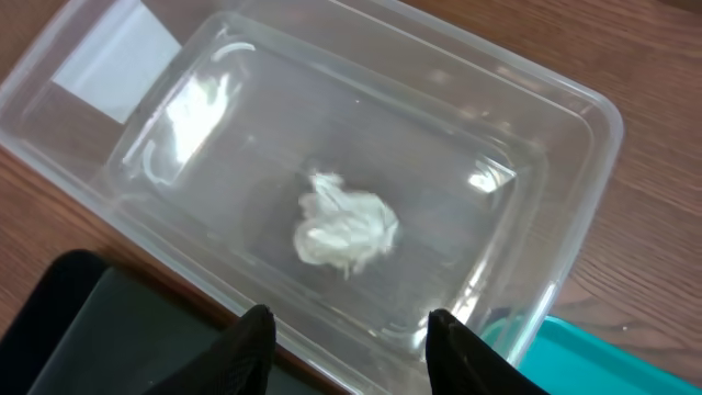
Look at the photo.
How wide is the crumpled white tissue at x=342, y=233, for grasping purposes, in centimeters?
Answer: 7.2 cm.
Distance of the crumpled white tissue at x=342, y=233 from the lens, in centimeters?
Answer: 25.4 cm.
